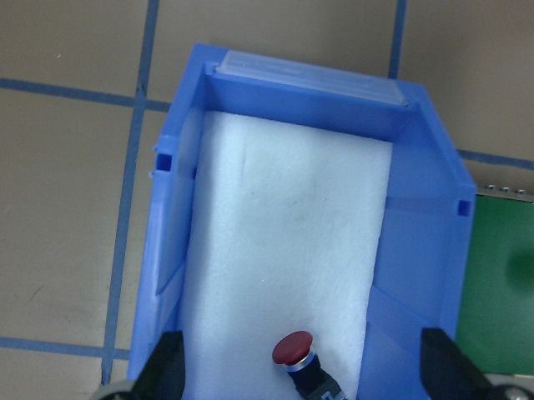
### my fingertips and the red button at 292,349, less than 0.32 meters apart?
yes

